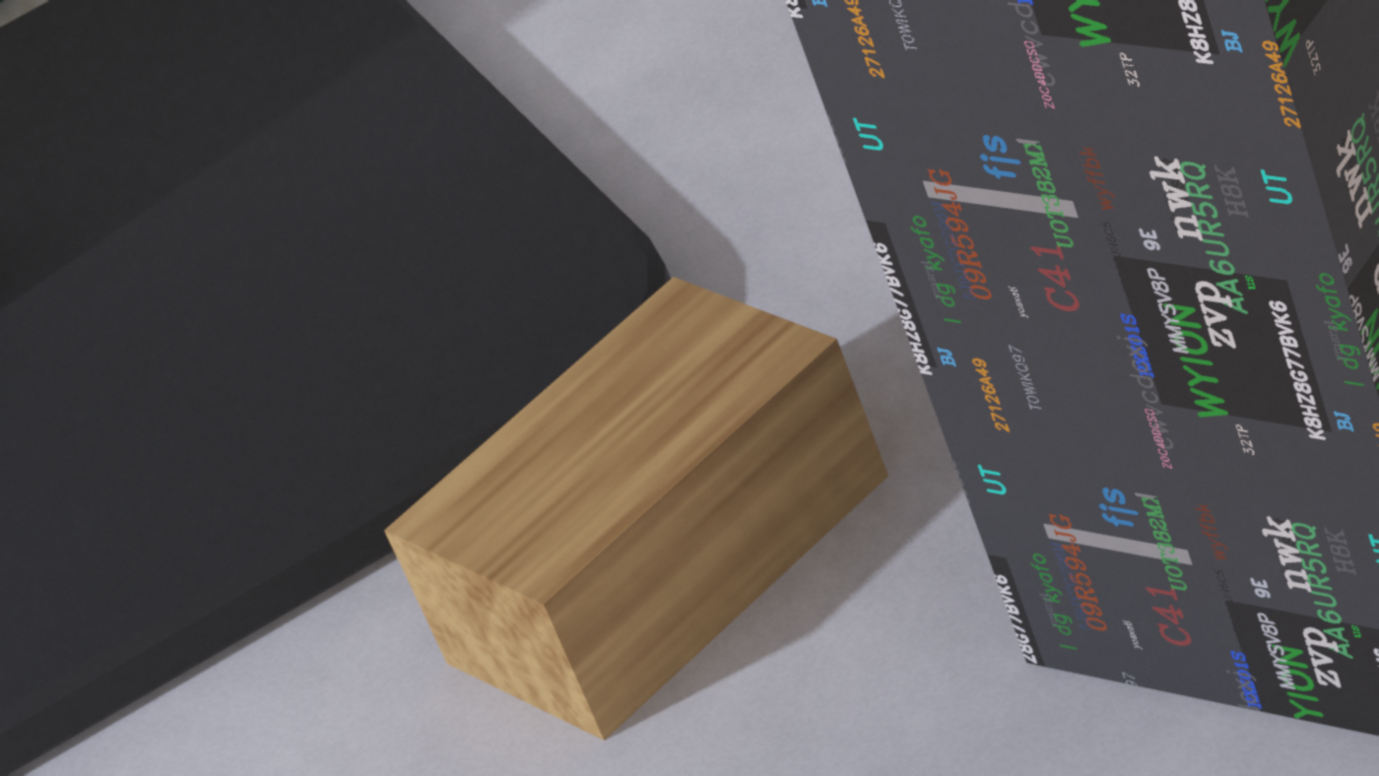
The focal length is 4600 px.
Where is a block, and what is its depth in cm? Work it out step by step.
Pixel: (638, 504)
Opposite edges: (456, 668), (833, 337)
Size in the image = sqrt((833 - 456)**2 + (668 - 337)**2) = 502 px
Physical size ~ 6.6 cm
Distance = focal length * physical size / size in the image = 4600 * 6.6 / 502 = 60.5 cm
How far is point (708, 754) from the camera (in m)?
0.579
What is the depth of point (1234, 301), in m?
0.505
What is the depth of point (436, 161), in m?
0.685
